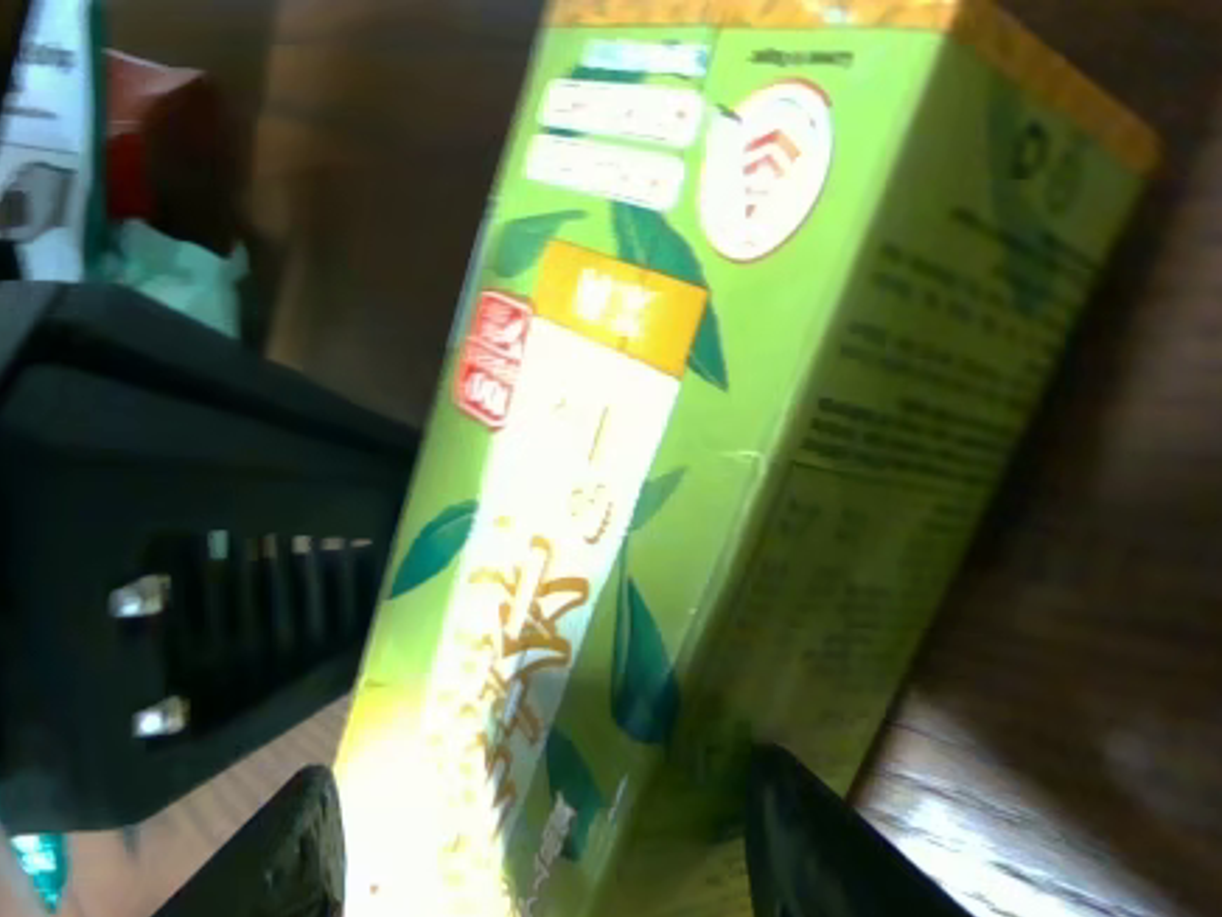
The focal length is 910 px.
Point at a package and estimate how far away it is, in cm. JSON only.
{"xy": [817, 192], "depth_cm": 7.4}
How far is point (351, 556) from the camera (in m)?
0.132
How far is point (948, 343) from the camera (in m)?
0.082
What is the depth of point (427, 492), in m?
0.115
